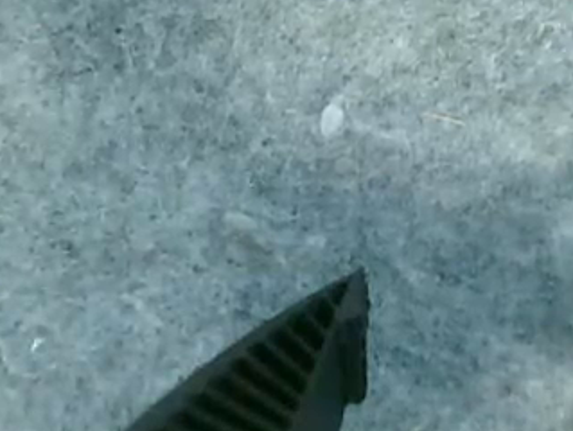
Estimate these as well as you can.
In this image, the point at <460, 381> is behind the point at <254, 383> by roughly 1 inch.
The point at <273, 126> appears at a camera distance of 6 inches.
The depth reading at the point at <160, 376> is 6 inches.
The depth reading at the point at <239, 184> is 6 inches.
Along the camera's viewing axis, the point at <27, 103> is 7 inches out.
